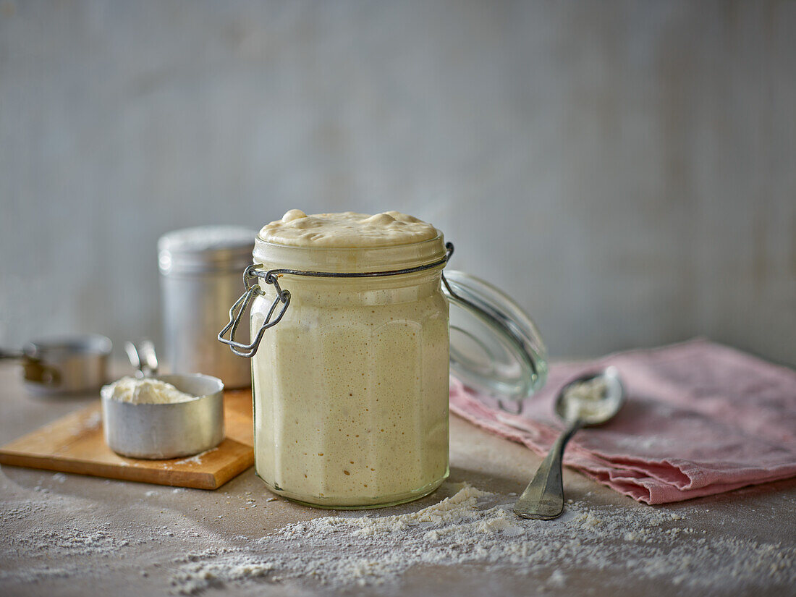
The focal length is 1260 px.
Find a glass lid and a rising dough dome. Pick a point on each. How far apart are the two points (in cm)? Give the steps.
Glass lid: pixel (492, 340), depth ≈ 72.7 cm
Rising dough dome: pixel (347, 230), depth ≈ 60.1 cm
Offset in the image plane ≈ 9.7 cm
Depth offset = 72.7 − 60.1 = 12.6 cm
Straight-line distance = √(offset in the image plane² + depth offset²) = √(9.7² + 12.6²) = 15.9 cm
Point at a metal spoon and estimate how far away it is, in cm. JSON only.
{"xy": [578, 415], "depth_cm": 74.8}
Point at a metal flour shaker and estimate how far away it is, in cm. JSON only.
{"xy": [202, 297], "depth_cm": 74.9}
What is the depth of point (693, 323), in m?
0.99
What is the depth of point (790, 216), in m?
0.95
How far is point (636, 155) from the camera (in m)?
0.95
